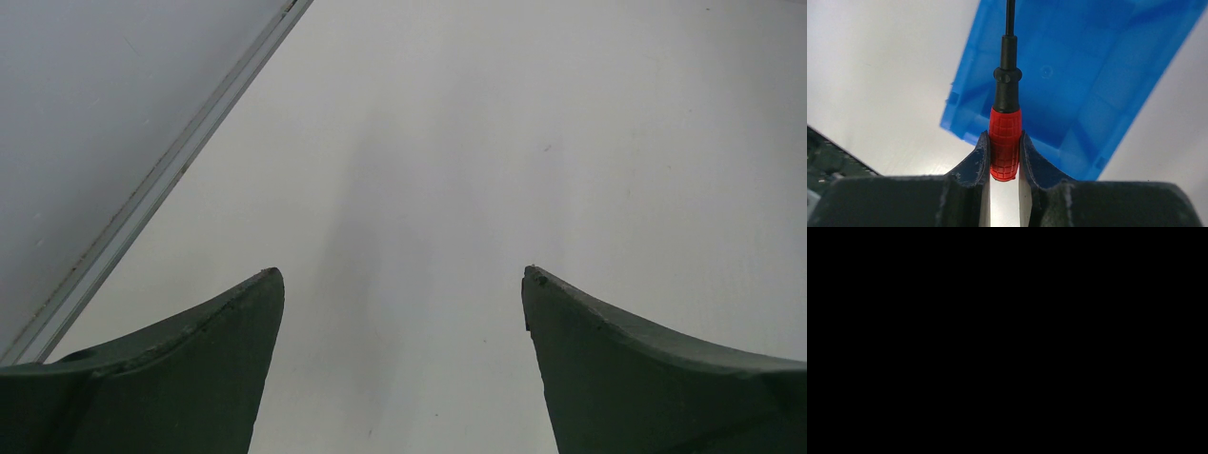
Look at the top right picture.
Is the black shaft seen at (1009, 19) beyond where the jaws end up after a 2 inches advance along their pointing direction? nope
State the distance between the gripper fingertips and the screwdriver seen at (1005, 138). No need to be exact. roughly 2 centimeters
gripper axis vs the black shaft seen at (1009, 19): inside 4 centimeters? nope
